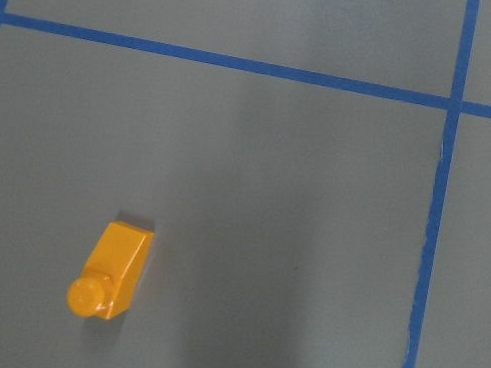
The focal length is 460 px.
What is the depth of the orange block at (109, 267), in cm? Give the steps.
True span: about 7.0 cm
Endpoints: (93, 315), (125, 222)
Span in pixels = sqrt((125 - 93)^2 + (315 - 222)^2) = 98 px
Depth = focal length * true span / span in pixels = 460 * 7.0 / 98 = 32.9 cm
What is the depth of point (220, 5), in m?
0.40
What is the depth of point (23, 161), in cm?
39.1
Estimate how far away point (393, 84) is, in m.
0.38
